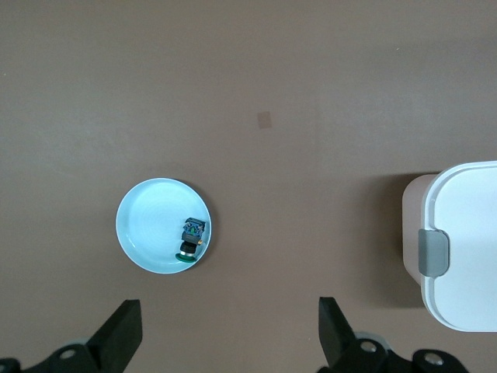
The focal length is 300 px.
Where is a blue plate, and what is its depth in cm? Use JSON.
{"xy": [154, 210], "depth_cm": 58.4}
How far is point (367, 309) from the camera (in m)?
0.576
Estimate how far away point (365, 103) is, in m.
0.540
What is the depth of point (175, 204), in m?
0.580
